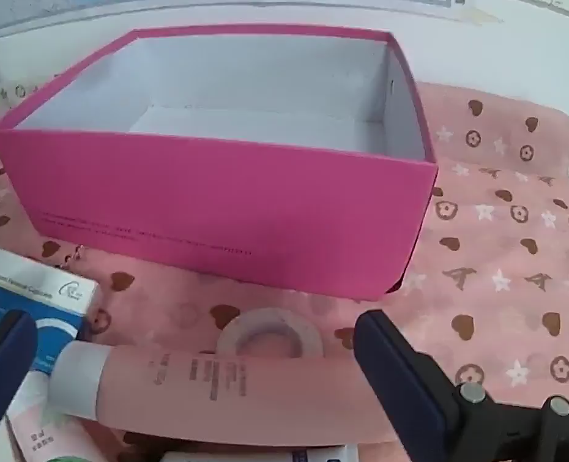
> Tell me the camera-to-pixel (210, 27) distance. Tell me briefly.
I'd say 0.351 metres.
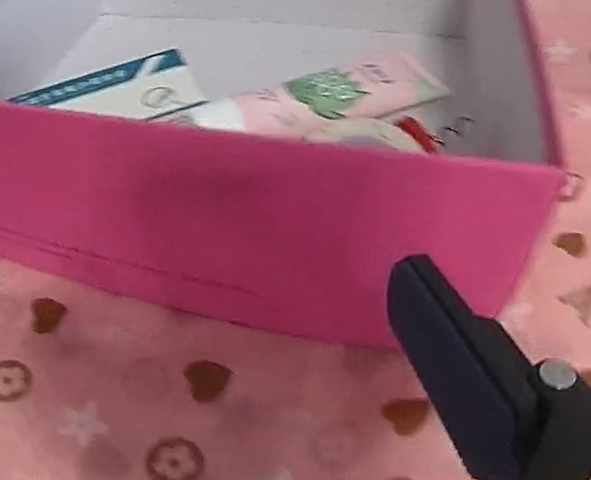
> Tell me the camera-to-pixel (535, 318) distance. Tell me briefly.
I'd say 0.220 metres.
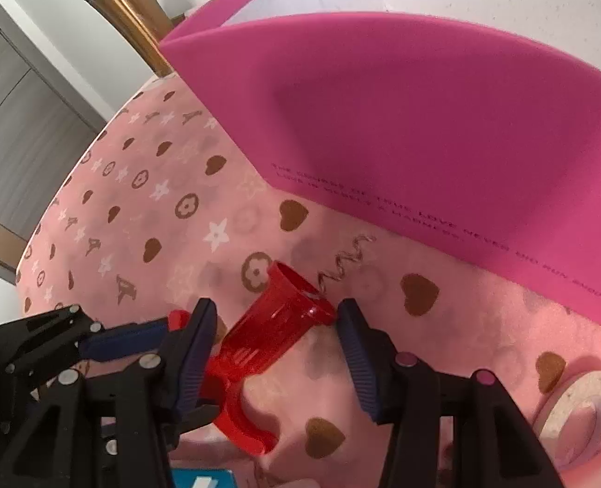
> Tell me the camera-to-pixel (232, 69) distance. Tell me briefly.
I'd say 0.076 metres.
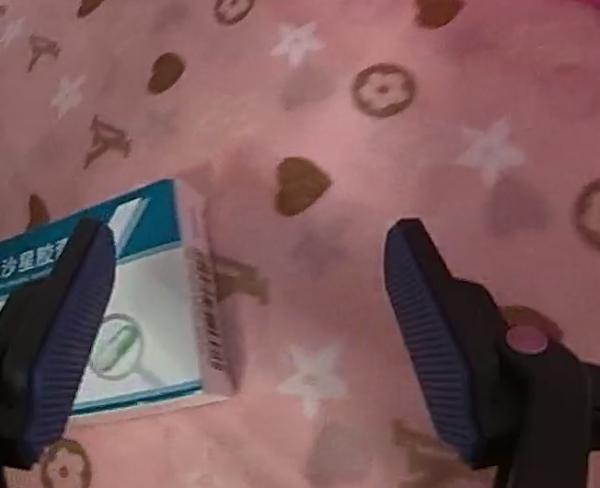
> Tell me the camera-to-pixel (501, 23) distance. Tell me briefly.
I'd say 0.162 metres.
